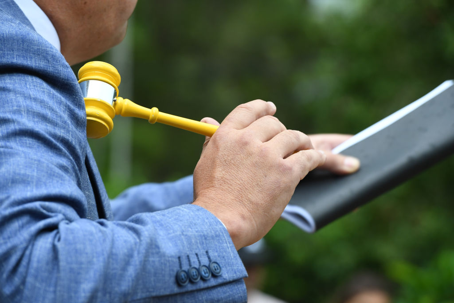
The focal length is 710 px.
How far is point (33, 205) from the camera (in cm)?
61.2
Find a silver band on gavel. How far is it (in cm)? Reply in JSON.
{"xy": [98, 91], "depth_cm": 75.1}
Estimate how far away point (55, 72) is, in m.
0.686
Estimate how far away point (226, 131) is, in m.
0.739
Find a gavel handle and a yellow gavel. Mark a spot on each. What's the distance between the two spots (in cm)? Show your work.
Gavel handle: at (162, 117), depth: about 80.5 cm
Yellow gavel: at (113, 104), depth: about 77.5 cm
Gap across the image: about 5.2 cm
Depth gap = 80.5 - 77.5 = 3.0 cm
Total distance = sqrt(gap across the image^2 + depth gap^2) = sqrt(5.2^2 + 3.0^2) = 6.0 cm
